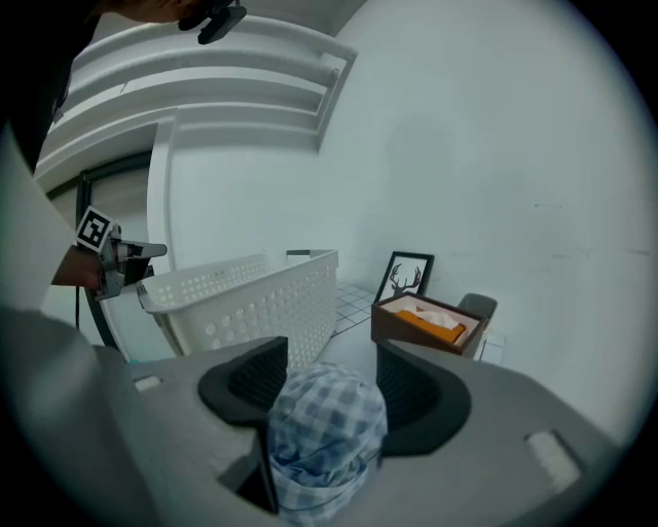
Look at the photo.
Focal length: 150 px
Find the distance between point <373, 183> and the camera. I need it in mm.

I'd estimate 598 mm.

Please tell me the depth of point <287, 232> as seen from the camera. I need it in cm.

Depth: 95.4 cm.

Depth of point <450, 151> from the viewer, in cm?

I'd estimate 31.4 cm.

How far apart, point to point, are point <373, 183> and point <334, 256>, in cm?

That's roughly 43.8 cm.

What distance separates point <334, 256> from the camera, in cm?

About 35.0 cm from the camera.

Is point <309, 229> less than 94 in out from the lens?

yes

